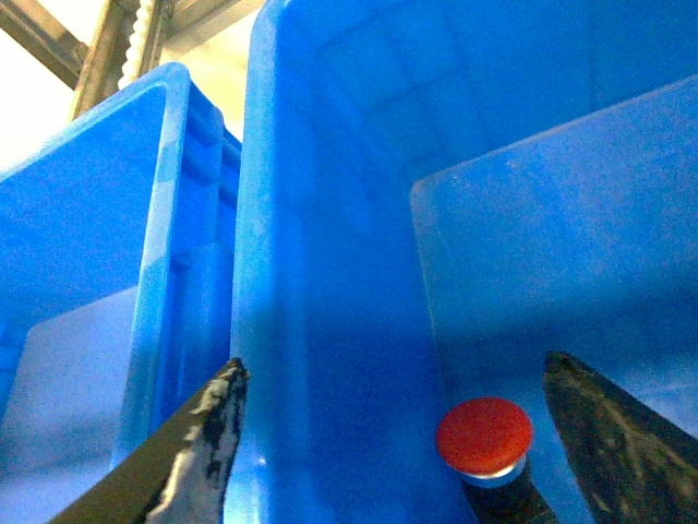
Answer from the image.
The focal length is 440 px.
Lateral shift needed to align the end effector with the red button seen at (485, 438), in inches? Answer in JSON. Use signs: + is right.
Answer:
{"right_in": 1.1}
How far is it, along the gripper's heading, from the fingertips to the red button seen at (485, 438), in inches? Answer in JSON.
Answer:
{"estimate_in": 0.4}
